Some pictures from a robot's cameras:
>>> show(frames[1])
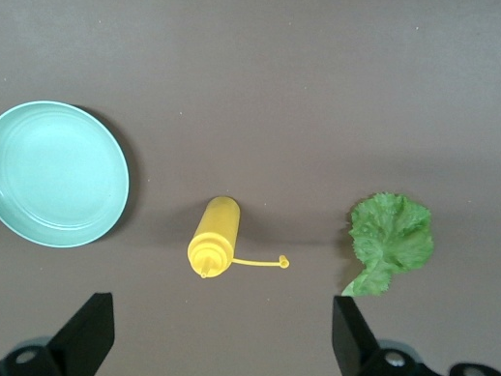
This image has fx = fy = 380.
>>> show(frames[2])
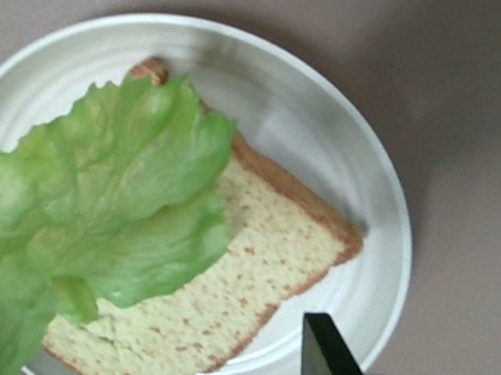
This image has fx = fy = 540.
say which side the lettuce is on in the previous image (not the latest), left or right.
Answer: right
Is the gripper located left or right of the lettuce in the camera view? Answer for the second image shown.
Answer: right
